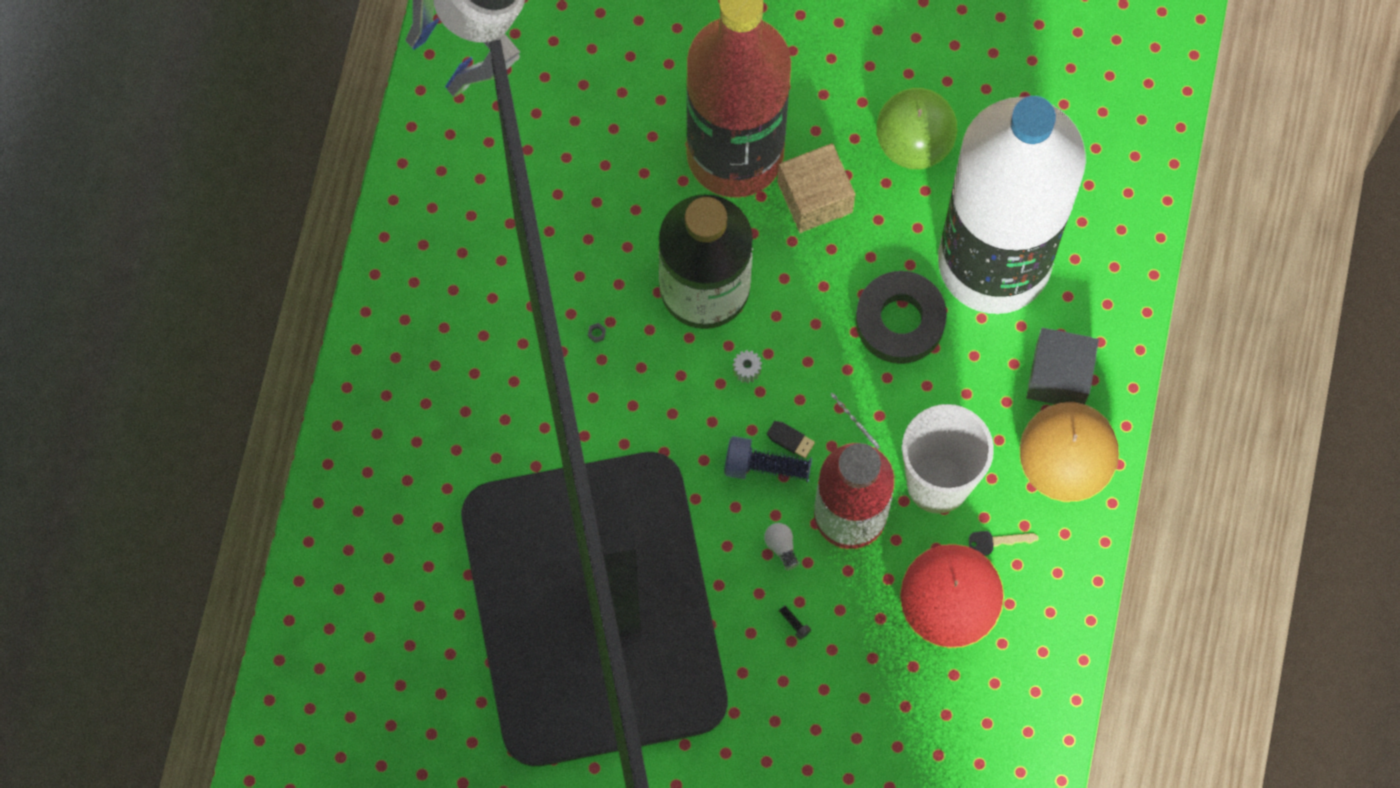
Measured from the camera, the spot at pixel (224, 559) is 3.3m away.
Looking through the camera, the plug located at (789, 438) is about 2.6m away.
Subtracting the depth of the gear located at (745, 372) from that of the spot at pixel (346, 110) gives 0.8m.
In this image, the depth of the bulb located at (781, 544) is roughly 2.6m.
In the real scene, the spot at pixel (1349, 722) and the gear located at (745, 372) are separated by 0.6m, point to point.
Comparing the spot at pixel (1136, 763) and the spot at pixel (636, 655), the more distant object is the spot at pixel (1136, 763).
